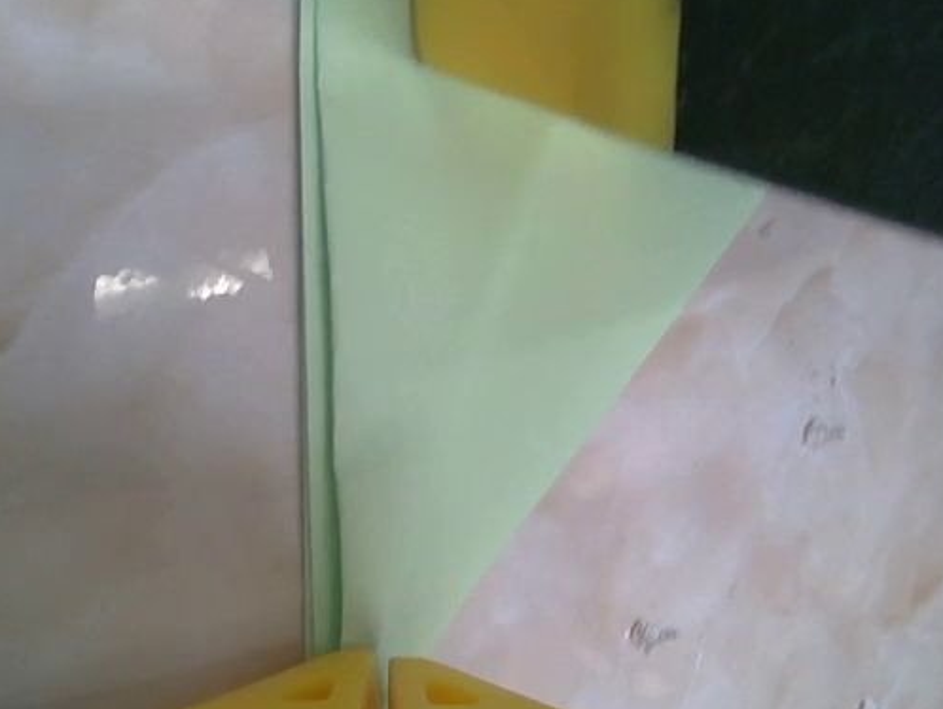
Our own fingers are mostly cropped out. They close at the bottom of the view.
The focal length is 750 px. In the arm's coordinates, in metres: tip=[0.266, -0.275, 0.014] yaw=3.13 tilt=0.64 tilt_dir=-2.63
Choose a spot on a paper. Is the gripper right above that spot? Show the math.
Paper: at (445, 336)
Going straight down, the gripper lands at: (370, 680)
Gap right in the image ≈ 0.010 m
Gap up in the image ≈ 0.044 m
Image right, in the arm's axes = (cos(yaw), sin(yaw)) = (cos(3.13), sin(3.13)) = (-1.000, 0.012)
Image up, in the arm's axes = (-sin(yaw), cos(yaw)) = (-0.012, -1.000)
Move = gap right · image right + gap up · image up = 0.010 · (-1.000, 0.012) + 0.044 · (-0.012, -1.000) = (-0.011, -0.044) m
New position = tip + move = (0.266, -0.275) + (-0.011, -0.044) = (0.255, -0.319) m
Length of the move = √((-0.011)² + (-0.044)²) = 0.045 m
Lined up (within 0.02 m)? 0.045 ≥ 0.02, so no
